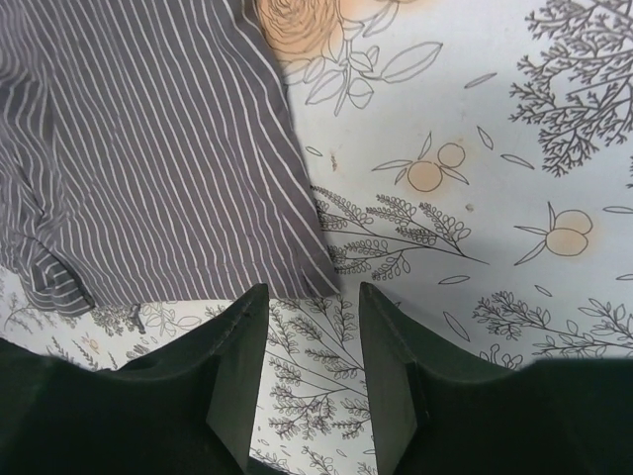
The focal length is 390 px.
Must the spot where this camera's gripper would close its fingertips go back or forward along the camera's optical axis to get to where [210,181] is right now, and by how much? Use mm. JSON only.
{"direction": "forward", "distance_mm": 28}

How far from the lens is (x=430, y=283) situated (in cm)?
14.3

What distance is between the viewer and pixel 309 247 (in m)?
0.162

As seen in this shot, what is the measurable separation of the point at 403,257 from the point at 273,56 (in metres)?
0.088

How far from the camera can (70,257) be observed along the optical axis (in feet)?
0.770

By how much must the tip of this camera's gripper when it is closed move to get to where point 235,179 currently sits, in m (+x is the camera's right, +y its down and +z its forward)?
(-0.034, -0.046, 0.020)

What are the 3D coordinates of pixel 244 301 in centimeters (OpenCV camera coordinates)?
(-2.2, 1.8, 12.1)

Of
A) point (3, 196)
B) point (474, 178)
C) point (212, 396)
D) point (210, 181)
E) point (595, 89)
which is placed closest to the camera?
point (212, 396)

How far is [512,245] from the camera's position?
0.412 ft

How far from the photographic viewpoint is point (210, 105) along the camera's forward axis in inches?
6.42

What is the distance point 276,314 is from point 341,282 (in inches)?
1.60

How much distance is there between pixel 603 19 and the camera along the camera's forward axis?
98 millimetres

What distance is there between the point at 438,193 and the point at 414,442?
0.284 feet

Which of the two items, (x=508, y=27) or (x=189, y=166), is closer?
(x=508, y=27)

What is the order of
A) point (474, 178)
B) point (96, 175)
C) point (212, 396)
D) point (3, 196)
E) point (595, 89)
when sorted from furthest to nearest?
point (3, 196), point (96, 175), point (474, 178), point (595, 89), point (212, 396)

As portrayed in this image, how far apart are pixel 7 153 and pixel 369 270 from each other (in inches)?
9.80

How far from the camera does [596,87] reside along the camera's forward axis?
0.338 feet

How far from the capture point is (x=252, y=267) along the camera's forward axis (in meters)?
0.181

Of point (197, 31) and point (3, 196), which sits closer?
point (197, 31)

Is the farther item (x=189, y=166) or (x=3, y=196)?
(x=3, y=196)

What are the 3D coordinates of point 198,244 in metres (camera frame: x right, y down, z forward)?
(-0.059, 0.002, 0.193)

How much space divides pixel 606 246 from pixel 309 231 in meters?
0.100

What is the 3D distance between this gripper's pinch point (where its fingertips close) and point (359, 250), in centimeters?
2.4

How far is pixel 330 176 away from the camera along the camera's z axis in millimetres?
148

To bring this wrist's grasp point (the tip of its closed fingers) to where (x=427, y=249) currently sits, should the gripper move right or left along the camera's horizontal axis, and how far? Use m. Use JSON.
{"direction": "right", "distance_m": 0.041}

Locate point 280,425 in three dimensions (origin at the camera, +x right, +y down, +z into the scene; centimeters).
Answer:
(-2.0, 9.9, 20.9)

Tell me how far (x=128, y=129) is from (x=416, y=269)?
153 mm
